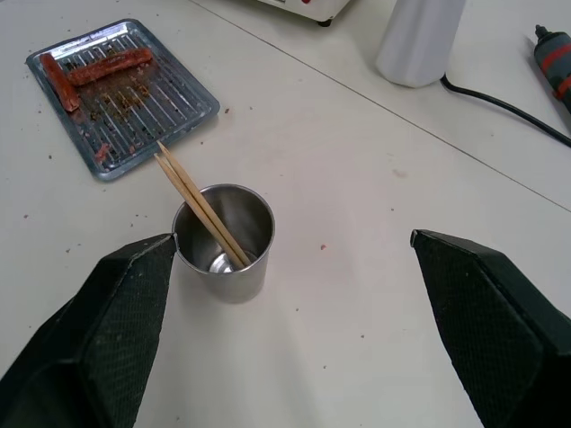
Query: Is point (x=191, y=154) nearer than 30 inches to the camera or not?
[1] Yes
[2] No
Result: [1]
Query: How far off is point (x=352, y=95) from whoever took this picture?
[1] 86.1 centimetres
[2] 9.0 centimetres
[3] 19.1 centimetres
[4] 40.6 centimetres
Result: [4]
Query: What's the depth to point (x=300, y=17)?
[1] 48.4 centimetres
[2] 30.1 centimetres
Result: [1]
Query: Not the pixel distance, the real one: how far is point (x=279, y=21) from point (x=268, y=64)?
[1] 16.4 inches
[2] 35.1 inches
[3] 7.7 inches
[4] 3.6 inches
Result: [4]
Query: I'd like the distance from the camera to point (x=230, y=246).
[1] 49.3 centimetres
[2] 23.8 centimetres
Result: [2]
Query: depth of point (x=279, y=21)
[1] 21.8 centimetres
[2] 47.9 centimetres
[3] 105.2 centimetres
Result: [2]
